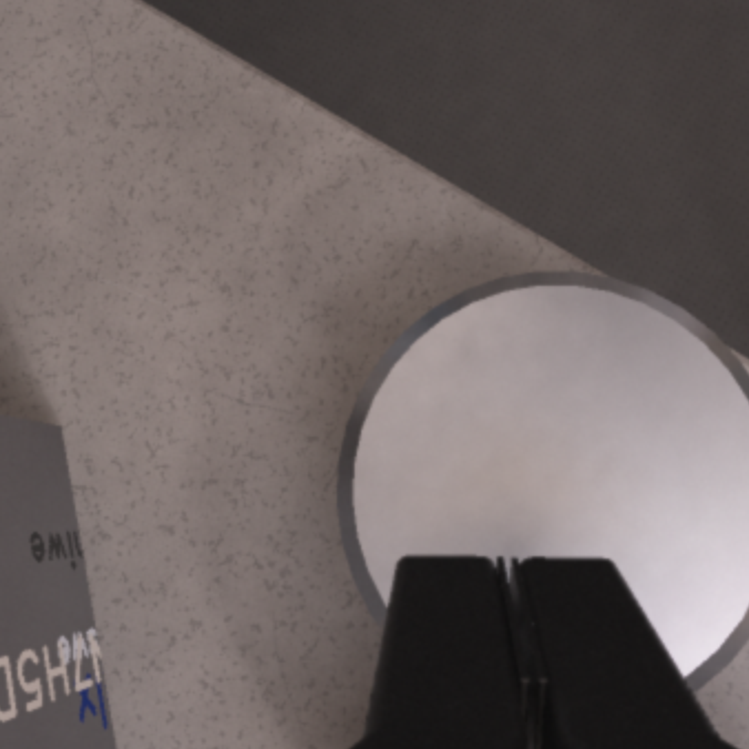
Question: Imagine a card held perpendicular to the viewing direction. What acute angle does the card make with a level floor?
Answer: 13 deg

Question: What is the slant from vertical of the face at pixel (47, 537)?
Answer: 0 deg

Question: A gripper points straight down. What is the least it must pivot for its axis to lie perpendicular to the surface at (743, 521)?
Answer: 0 deg

